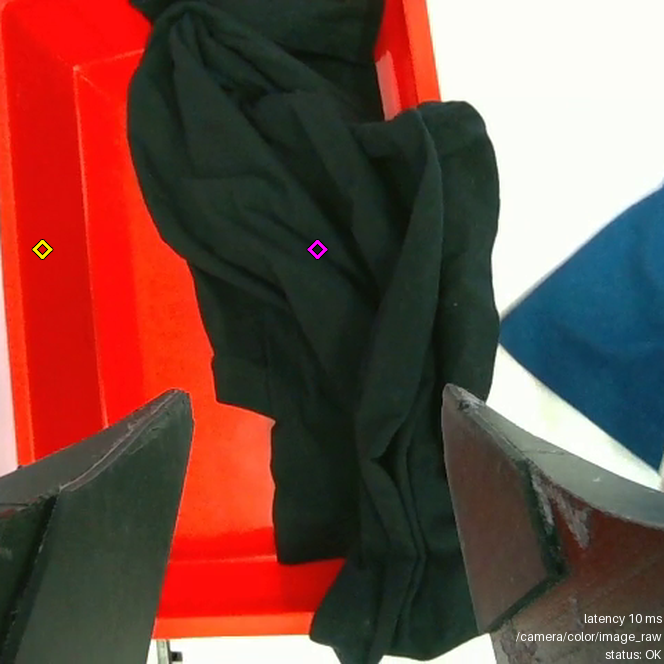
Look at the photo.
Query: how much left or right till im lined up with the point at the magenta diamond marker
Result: 0.002 m to the right
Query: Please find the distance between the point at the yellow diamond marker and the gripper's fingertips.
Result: 0.311 m
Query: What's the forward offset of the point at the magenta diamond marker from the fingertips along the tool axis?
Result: 0.167 m
